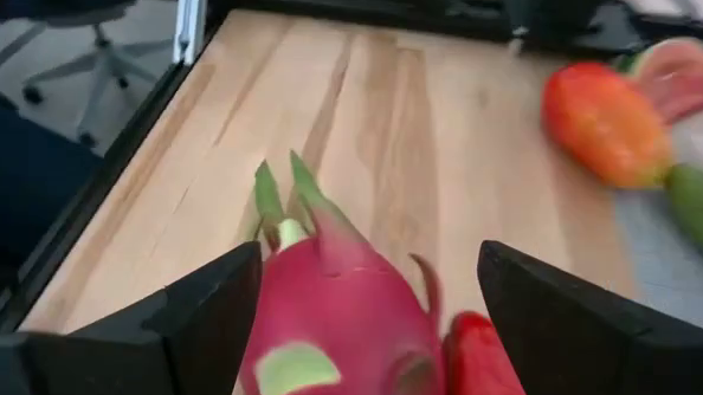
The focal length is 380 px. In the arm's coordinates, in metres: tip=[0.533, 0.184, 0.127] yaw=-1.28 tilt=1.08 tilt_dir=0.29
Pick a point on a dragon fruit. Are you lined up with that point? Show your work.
Dragon fruit: at (343, 321)
Where the gripper would land, going straight down: (360, 326)
Error right in the picture ≈ -0.007 m
Error up in the picture ≈ 0.002 m
Picture right, in the arm's axes = (cos(yaw), sin(yaw)) = (cos(-1.28), sin(-1.28)) = (0.287, -0.958)
Picture up, in the arm's axes = (-sin(yaw), cos(yaw)) = (0.958, 0.287)
Move = error right × picture right + error up × picture up = -0.007 × (0.287, -0.958) + 0.002 × (0.958, 0.287) = (0.000, 0.007) m
Target = tip + move = (0.533, 0.184) + (0.000, 0.007) = (0.533, 0.191) m
Distance to move = √(0.000² + 0.007²) = 0.007 m
Lined up (within 0.02 m)? 0.007 < 0.02, so yes
